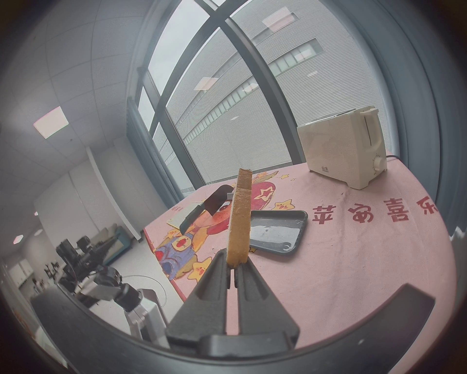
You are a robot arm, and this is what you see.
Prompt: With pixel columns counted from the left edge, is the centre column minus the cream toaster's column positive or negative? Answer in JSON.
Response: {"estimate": "negative"}

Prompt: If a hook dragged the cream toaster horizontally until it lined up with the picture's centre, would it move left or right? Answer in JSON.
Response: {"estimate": "left"}

